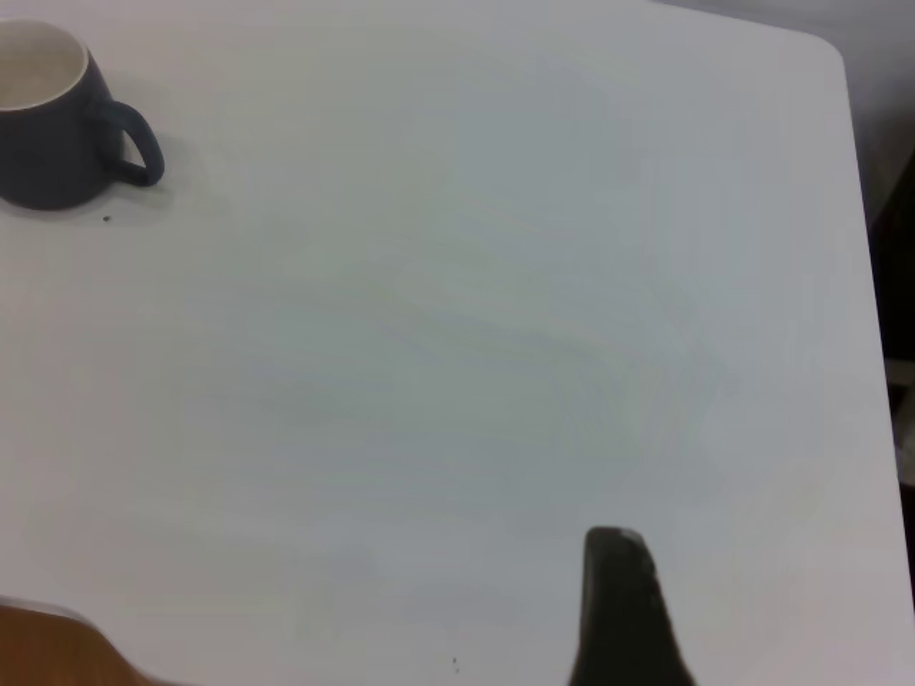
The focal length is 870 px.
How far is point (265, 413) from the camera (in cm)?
51.0
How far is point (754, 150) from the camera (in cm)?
66.0
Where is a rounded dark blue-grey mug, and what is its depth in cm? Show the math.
Position in the image: (56, 123)
Opposite edges: (82, 43), (82, 203)
Apparent size = 203 - 43 = 160 px
Actual size ≈ 9.9 cm
Depth = focal length · actual size / apparent size = 870 · 9.9 / 160 = 53.8 cm
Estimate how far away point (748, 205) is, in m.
0.633
